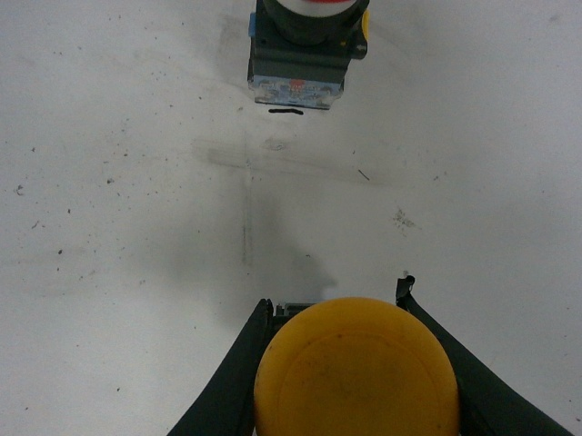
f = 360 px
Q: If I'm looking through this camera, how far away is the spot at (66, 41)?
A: Close to 6.0 inches.
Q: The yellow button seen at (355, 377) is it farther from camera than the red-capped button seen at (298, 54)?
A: Nope
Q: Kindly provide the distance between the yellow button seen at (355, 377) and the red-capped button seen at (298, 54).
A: Roughly 4.0 inches in a straight line.
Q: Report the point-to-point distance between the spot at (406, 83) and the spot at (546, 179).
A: approx 3.1 inches
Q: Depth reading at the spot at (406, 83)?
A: It's 6.5 inches away.
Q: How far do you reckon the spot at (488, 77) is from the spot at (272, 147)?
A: That's roughly 4.2 inches.
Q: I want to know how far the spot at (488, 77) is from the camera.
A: Roughly 6.6 inches from the viewpoint.
